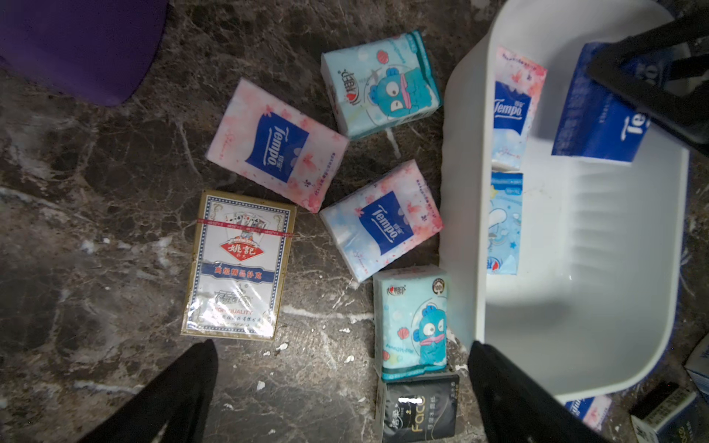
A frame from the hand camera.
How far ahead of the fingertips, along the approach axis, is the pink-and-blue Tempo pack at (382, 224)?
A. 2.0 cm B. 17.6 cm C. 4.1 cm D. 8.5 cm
D
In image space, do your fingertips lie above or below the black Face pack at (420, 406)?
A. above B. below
A
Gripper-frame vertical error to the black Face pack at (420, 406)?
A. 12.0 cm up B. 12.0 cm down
B
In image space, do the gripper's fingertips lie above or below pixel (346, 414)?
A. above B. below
A
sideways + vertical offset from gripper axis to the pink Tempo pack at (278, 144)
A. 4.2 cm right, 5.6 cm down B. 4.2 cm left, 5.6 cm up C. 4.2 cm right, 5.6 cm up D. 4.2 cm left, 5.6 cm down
B
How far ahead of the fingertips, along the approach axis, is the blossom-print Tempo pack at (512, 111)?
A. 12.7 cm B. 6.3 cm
A
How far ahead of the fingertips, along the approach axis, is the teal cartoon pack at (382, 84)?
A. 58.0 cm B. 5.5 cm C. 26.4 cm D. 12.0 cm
D
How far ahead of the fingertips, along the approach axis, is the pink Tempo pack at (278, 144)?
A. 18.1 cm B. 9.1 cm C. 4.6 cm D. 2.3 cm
B
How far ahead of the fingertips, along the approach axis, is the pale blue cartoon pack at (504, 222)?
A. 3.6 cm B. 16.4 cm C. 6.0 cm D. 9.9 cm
D
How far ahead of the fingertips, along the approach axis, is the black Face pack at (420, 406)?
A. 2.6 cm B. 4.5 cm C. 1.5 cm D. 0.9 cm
B
